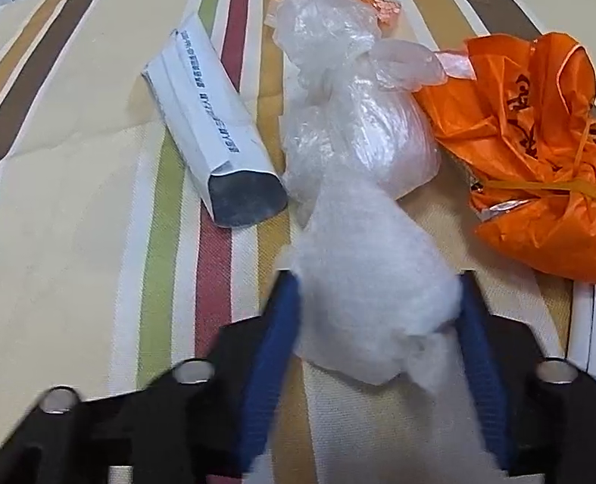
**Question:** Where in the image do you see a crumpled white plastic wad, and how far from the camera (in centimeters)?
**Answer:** (369,286), 11 cm

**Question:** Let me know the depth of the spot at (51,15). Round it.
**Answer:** 30 cm.

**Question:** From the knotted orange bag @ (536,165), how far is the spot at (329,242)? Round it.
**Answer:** 6 cm.

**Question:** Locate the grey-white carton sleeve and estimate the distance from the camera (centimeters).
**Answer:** (218,135), 16 cm

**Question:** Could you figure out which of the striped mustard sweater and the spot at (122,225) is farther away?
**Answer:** I can't find the striped mustard sweater in this picture.

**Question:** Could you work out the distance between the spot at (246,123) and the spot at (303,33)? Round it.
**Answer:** 4 cm.

